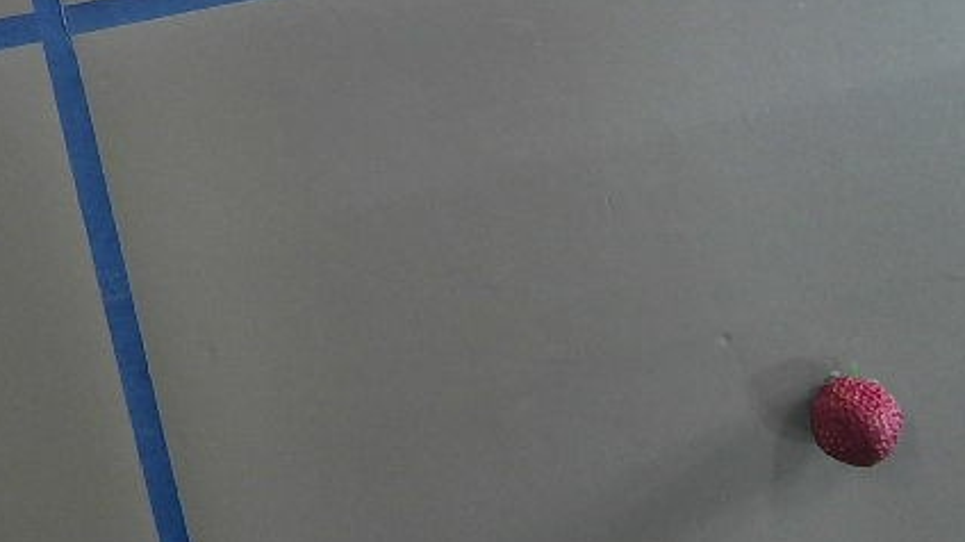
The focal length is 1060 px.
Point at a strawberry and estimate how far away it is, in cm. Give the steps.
Location: (854, 411)
Edge pixels: (844, 460), (867, 379)
Apparent size = √((867 − 844)² + (460 − 379)²) = 84 px
Real size ≈ 2.9 cm
Depth = focal length × real size ÷ apparent size = 1060 × 2.9 ÷ 84 = 36.6 cm
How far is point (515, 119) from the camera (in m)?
0.37
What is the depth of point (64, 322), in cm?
35.0
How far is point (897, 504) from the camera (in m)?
0.39
